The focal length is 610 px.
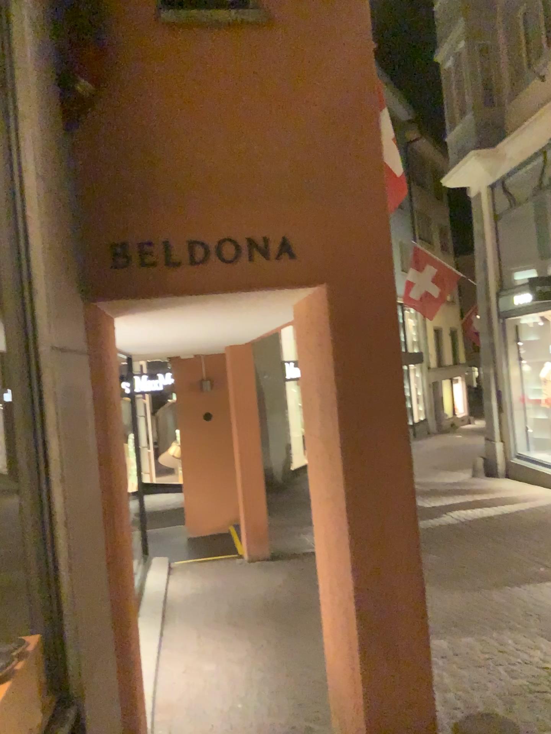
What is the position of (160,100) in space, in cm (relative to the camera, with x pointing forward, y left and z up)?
(234, 43, 99)

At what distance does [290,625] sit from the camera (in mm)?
4715

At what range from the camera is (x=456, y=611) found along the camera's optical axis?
4.79 meters

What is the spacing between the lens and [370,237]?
96.0 inches

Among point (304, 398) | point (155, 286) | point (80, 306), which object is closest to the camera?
point (80, 306)

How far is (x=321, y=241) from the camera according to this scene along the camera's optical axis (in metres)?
2.42

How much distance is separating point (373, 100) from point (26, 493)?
1.96 meters

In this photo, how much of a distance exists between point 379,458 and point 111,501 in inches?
41.2

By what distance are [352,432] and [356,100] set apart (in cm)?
134

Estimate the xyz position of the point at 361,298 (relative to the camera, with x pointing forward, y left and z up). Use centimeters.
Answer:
(243, -35, 24)

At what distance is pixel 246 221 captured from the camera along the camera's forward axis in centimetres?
238

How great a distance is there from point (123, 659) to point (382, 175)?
7.09ft

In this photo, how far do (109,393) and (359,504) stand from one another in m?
1.12

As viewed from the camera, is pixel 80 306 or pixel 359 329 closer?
pixel 80 306

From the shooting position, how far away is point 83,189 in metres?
2.27

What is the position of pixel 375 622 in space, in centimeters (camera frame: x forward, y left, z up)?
(240, -40, -104)

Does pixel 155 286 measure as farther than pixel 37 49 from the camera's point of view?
Yes

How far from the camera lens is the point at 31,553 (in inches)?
68.5

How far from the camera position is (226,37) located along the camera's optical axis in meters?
2.38

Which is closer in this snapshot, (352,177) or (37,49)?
(37,49)

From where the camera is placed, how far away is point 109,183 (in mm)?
2295

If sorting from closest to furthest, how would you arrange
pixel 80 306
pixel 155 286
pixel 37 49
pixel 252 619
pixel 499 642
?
pixel 37 49 < pixel 80 306 < pixel 155 286 < pixel 499 642 < pixel 252 619

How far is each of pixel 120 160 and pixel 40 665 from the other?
1.71 metres
